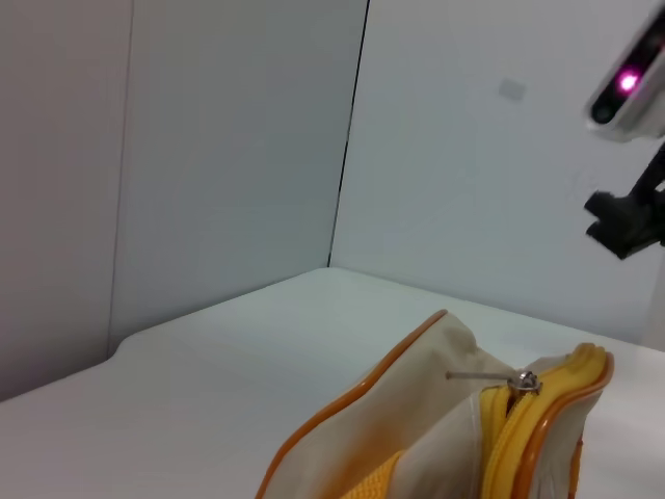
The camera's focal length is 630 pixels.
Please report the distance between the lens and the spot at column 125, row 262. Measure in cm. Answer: 53.4 centimetres.
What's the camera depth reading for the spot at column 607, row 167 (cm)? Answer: I'd estimate 73.7 centimetres.
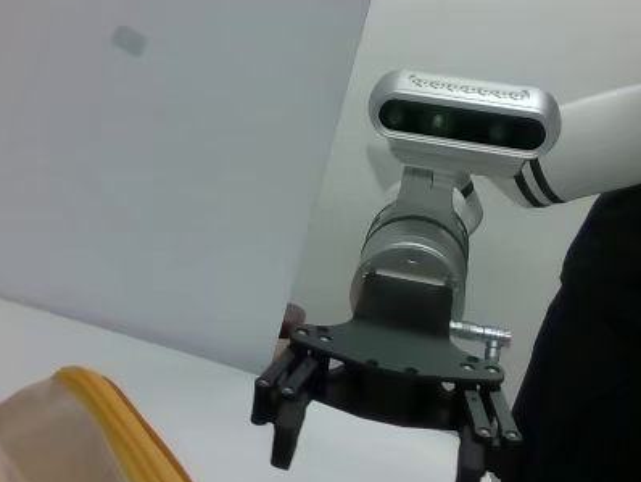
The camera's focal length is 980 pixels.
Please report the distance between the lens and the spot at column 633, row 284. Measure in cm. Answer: 92.3 centimetres.
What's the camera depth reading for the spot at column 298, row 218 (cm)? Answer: I'd estimate 90.4 centimetres.
